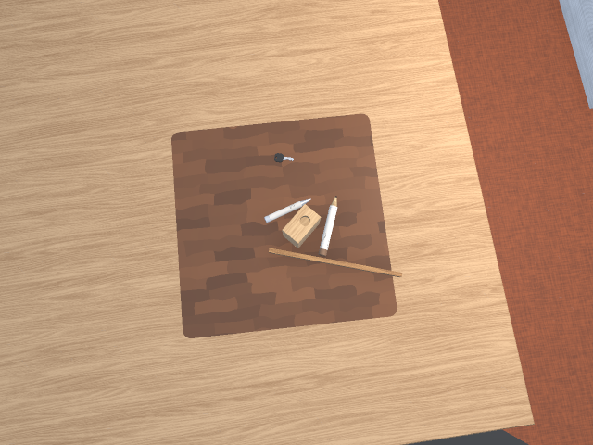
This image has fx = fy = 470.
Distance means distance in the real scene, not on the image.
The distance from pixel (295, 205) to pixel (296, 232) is 8.3 centimetres.
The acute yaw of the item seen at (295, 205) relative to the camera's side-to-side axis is 25 deg.
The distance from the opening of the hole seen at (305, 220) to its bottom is 1.1 centimetres.
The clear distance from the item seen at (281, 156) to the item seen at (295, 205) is 8.5 centimetres.
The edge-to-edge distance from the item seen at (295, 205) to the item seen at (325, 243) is 3.9 centimetres.
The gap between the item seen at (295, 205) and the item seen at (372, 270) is 5.1 centimetres.
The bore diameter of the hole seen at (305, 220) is 1.9 centimetres.
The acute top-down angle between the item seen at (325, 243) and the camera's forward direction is 14 deg.
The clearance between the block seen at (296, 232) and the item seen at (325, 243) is 1.2 centimetres.
